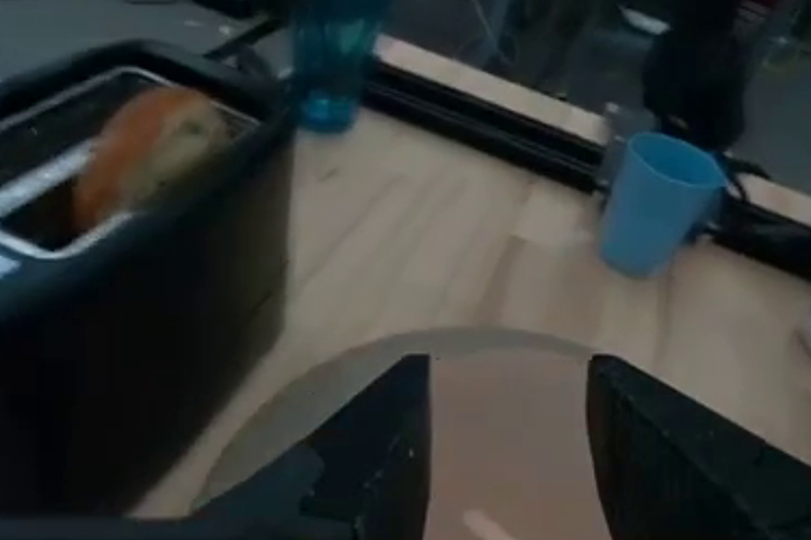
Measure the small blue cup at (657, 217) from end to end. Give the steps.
Real span ≈ 11.9 cm
Edges: (637, 276), (685, 141)
Apparent span = sqrt((685 - 637)^2 + (276 - 141)^2) = 143 px
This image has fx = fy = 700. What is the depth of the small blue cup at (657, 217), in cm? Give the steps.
Distance = focal length * real span / apparent span = 700 * 11.9 / 143 = 58.3 cm
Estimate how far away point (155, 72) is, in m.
0.368
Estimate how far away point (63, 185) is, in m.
0.289
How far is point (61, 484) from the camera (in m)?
0.279
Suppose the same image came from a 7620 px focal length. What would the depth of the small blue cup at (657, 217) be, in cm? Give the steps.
Distance = focal length * real span / apparent span = 7620 * 11.9 / 143 = 634.1 cm
